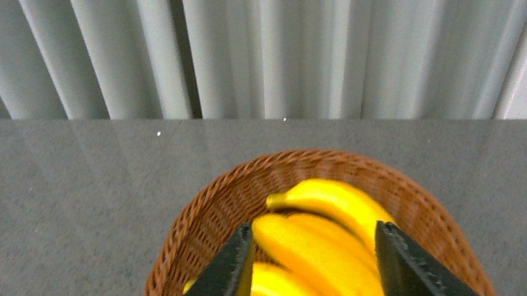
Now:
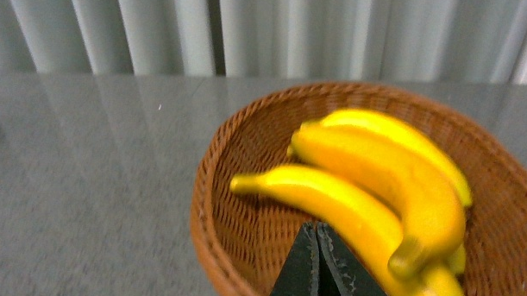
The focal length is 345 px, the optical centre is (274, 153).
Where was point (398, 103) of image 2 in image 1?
[367, 172]
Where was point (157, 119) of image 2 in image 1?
[127, 180]
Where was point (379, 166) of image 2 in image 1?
[331, 281]
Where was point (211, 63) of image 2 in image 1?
[187, 106]
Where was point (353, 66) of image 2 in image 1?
[332, 106]
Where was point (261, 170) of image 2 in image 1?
hidden
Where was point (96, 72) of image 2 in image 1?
[71, 118]
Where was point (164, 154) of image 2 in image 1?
[129, 228]
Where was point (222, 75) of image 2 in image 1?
[199, 117]
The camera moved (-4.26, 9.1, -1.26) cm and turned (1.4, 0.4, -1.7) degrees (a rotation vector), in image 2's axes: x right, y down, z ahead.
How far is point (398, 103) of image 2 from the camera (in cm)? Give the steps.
Same point in image 1: (367, 172)
Lens distortion: small
Without the rotation = (367, 172) rotated by (-1.4, -0.4, 1.7) degrees = (364, 183)
Parallax in y = 183 − 103 = 80 px
Pixels from centre = 183 − 153 = 30 px
Depth = (focal length × move down − pixels from centre × move ahead) / parallax = (345 × 9.1 − 30 × (-1.26)) / 80 = (3139.5 − (-37.8)) / 80 = 3177.3 / 80 = 39.7 cm
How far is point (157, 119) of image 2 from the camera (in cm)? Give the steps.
Same point in image 1: (127, 180)
Lens distortion: small
Without the rotation = (127, 180) rotated by (-1.4, -0.4, 1.7) degrees = (123, 184)
Parallax in y = 184 − 119 = 65 px
Pixels from centre = 184 − 153 = 31 px
Depth = (focal length × move down − pixels from centre × move ahead) / parallax = (345 × 9.1 − 31 × (-1.26)) / 65 = (3139.5 − (-39.06)) / 65 = 3178.56 / 65 = 48.9 cm
